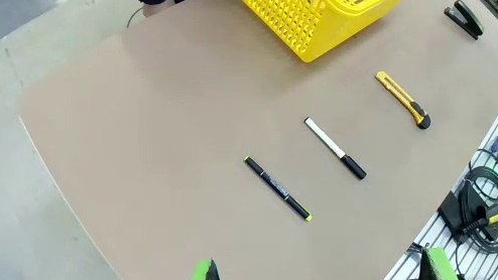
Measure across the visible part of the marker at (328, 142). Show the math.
Physical size ≈ 13.5 cm
Endpoints: (305, 119), (363, 177)
Size in pixels = √((363 - 305)² + (177 - 119)²) = 82 px
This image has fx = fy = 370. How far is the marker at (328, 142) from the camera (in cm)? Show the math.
Distance = focal length × physical size / size in pixels = 370 × 13.5 / 82 = 60.9 cm
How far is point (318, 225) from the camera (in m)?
0.544
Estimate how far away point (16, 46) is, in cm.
134.9
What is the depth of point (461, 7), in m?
0.846
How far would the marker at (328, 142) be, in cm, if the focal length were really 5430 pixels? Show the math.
Distance = focal length × physical size / size in pixels = 5430 × 13.5 / 82 = 894.0 cm
